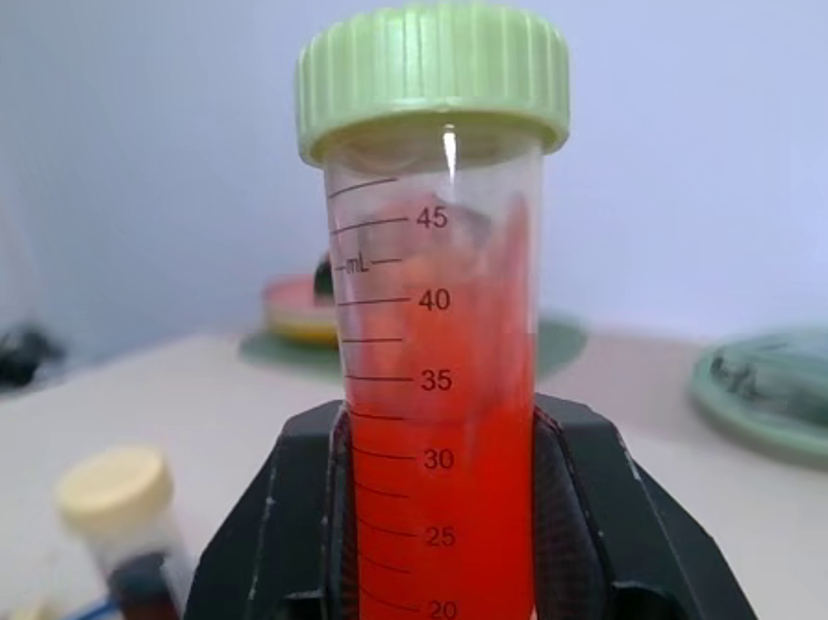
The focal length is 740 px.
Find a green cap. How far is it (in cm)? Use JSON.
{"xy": [423, 56], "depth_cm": 7.0}
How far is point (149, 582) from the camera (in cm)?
23.0
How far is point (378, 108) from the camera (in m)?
0.071
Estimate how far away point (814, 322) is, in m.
0.543
